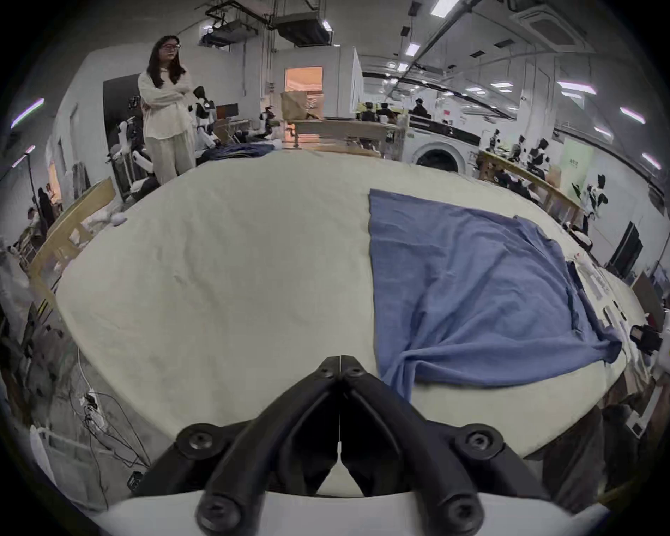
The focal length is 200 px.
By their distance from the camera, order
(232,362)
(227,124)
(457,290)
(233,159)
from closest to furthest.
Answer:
(232,362) < (457,290) < (233,159) < (227,124)

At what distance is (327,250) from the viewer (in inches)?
11.63

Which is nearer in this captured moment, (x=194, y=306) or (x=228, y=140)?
(x=194, y=306)

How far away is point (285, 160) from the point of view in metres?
0.711

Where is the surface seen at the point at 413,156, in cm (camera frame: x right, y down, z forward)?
(56.2, -80.4, 123.7)

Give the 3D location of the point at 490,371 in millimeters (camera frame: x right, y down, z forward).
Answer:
(176, 117, 163)

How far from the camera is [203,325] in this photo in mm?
191

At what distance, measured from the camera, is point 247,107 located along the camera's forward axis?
4003 millimetres

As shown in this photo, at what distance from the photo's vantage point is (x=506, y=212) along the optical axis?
53.9 centimetres

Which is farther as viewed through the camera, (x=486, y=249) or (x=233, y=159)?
(x=233, y=159)

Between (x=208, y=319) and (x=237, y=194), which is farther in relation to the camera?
(x=237, y=194)

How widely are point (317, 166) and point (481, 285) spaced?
627 mm

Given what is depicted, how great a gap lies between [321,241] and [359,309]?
0.134m

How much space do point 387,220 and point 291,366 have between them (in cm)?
30.8

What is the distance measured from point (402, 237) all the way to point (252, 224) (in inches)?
10.49

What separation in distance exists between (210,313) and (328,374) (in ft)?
0.602

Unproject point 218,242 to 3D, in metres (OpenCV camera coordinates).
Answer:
(-0.193, -0.042, 0.296)

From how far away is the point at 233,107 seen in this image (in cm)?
358.2

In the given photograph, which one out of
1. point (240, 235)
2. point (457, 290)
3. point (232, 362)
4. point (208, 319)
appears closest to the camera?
point (232, 362)

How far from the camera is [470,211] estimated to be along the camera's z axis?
0.432 meters

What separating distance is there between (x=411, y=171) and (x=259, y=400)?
882 mm

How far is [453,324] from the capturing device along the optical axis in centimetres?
21.0

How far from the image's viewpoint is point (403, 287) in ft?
0.819
